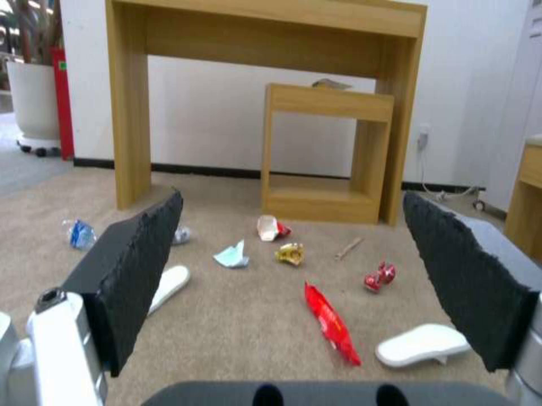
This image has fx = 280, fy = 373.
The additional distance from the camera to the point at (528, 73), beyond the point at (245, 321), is 0.75 m.
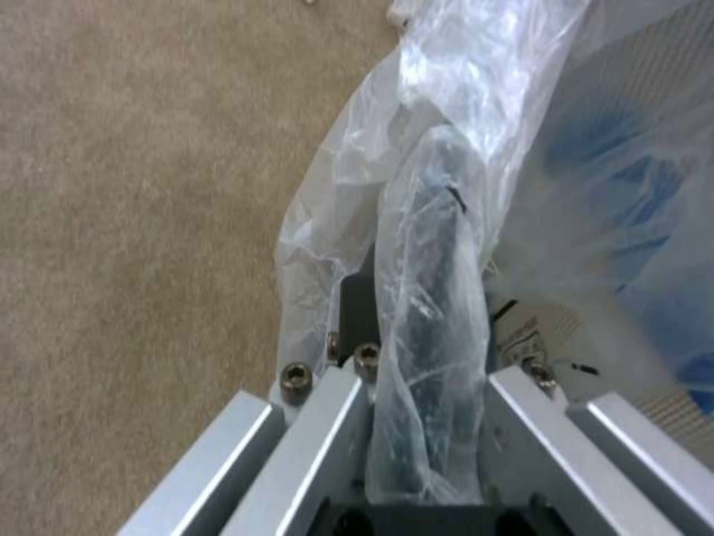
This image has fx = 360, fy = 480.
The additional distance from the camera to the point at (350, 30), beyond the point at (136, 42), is 0.14 m.
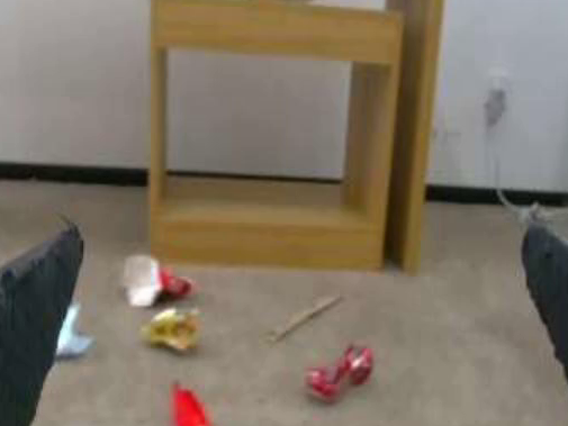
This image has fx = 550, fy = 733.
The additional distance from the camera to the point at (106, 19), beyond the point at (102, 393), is 0.97 m.
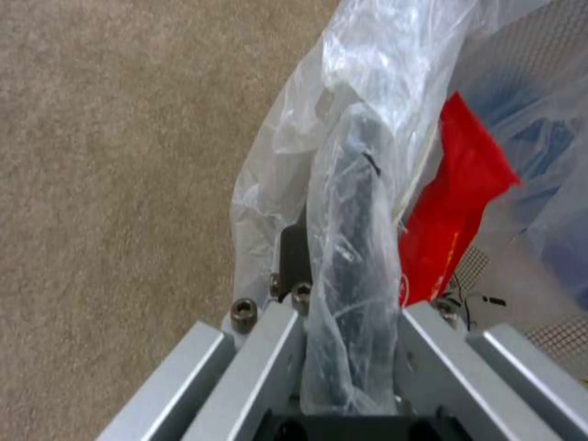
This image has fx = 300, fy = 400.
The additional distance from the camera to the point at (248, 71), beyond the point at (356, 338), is 0.32 m.
